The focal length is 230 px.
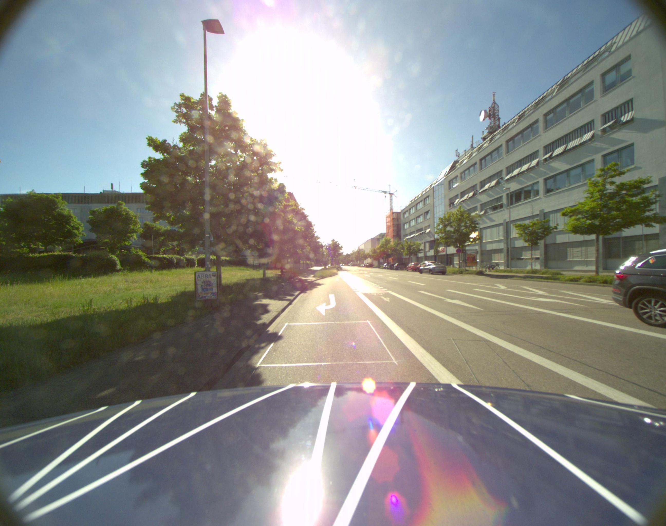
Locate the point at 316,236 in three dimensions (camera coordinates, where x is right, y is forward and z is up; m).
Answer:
(-3.51, 46.13, 5.71)

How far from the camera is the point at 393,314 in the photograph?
750cm

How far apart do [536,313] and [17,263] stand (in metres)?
38.6

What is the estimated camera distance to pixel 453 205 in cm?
4492

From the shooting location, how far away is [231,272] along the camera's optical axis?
104 ft

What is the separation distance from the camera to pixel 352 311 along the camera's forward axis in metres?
8.09

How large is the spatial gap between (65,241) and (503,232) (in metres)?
53.8

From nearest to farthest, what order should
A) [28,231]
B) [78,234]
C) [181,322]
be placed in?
1. [181,322]
2. [28,231]
3. [78,234]

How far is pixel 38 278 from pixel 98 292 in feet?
46.7

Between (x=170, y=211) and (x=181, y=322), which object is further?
(x=170, y=211)

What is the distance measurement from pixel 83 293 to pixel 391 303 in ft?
49.2

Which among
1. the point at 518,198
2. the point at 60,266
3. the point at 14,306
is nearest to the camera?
the point at 14,306

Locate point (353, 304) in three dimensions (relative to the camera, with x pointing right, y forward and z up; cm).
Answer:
(78, 939, -158)

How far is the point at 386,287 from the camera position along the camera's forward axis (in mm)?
15455

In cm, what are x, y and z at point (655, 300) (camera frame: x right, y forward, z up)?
(698, 507, -75)

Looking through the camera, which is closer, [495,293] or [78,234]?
[495,293]

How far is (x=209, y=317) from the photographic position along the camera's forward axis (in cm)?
690

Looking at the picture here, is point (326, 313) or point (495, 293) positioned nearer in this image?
point (326, 313)

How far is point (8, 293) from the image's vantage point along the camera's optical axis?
35.3 feet

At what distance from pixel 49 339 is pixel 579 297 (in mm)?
15828

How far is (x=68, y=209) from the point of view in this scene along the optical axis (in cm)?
2671

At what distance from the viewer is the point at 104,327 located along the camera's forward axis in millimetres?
4629

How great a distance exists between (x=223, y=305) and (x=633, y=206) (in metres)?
20.9
